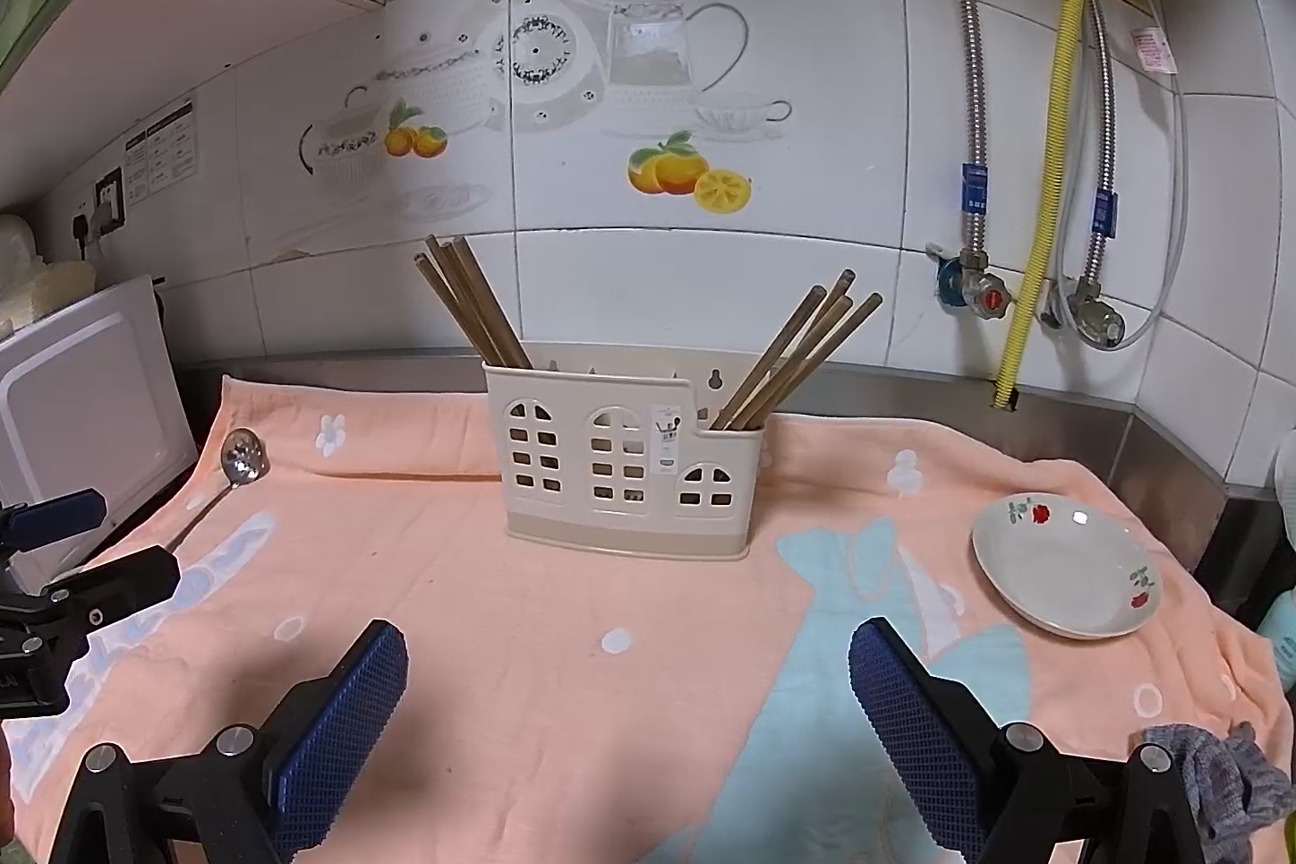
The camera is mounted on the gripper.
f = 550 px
From where the picture was taken, the small white dish at (1055, 558) is about 14 in away.
From where the picture was taken, the spoon at (245, 457) is about 20 in away.
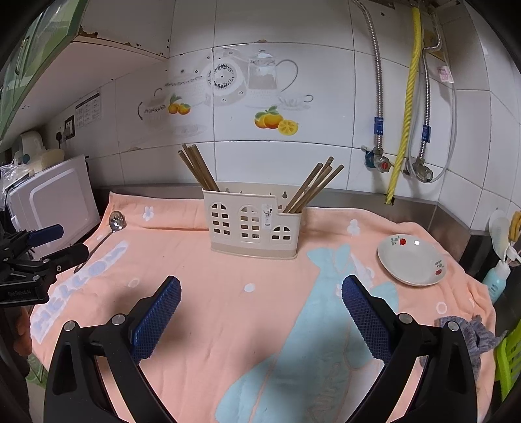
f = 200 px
From where the picture was taken, the cream plastic utensil caddy at (250, 225) is about 15 in away.
From where the picture was taken, the spoon at (116, 219) is about 20 in away.
